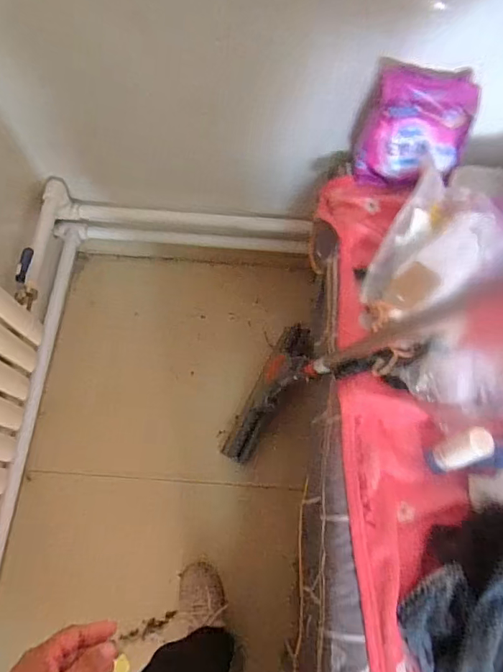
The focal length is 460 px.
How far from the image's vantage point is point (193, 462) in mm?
1230

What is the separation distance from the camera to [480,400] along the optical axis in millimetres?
730

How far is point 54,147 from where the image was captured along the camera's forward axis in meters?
1.039

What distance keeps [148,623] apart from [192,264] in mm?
886

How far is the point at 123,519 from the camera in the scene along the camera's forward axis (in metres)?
1.179

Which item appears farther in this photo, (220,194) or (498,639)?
(220,194)

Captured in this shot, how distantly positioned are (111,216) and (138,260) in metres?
0.135

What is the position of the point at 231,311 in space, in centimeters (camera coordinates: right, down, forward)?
(-5.8, -6.8, 130.2)

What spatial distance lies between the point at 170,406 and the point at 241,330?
11.48 inches

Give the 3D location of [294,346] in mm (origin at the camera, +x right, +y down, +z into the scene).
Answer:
(110, 26, 1164)

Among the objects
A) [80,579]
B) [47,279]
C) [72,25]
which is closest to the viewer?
[72,25]

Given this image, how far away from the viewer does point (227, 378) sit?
50.36 inches

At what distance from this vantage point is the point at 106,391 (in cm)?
129.0

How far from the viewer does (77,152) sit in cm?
106.6

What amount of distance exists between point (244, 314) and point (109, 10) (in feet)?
2.445

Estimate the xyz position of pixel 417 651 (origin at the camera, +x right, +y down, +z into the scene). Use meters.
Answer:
(0.223, 0.422, 0.614)

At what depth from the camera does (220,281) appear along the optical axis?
1294mm

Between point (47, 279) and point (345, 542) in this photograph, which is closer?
point (345, 542)

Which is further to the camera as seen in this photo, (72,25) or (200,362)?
(200,362)

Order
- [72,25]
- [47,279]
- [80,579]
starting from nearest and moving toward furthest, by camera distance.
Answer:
[72,25] → [80,579] → [47,279]

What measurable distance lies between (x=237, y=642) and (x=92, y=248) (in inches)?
39.55

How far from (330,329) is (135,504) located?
72.7 centimetres

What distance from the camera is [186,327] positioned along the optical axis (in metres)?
1.307
